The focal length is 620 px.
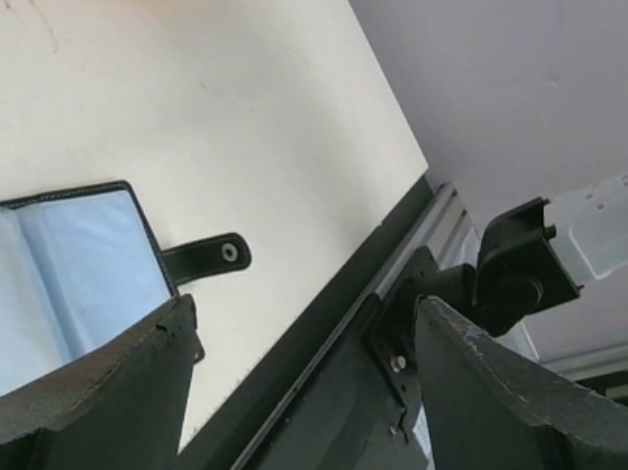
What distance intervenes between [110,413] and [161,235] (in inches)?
10.06

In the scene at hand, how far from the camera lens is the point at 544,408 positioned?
7.9 cm

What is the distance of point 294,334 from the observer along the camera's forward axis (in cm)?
41.2

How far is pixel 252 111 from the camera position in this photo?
461mm

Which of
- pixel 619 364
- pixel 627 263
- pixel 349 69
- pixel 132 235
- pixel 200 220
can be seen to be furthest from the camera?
pixel 619 364

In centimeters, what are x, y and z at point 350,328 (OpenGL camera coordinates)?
(2.8, -7.2, -47.0)

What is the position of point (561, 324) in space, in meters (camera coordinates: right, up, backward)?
(0.333, -0.120, -0.824)

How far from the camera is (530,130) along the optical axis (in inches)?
29.93

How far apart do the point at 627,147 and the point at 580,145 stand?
0.170 feet

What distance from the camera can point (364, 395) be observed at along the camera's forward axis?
449 mm

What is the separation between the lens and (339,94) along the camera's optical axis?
0.614m

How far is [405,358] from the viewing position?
1.656ft

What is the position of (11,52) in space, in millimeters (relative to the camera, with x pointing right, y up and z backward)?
(-145, 88, -292)

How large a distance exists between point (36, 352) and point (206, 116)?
213 millimetres

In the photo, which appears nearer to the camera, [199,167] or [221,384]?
[221,384]

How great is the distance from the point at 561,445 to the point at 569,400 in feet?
0.073

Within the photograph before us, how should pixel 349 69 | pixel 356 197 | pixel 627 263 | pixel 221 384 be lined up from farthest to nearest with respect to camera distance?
1. pixel 349 69
2. pixel 356 197
3. pixel 627 263
4. pixel 221 384

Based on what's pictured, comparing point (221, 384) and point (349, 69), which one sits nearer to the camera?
point (221, 384)

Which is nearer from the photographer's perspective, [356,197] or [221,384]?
[221,384]

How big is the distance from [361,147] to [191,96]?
24.8cm

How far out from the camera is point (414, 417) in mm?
493

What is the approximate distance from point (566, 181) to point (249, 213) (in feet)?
1.671

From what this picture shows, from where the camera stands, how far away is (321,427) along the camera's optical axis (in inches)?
15.46
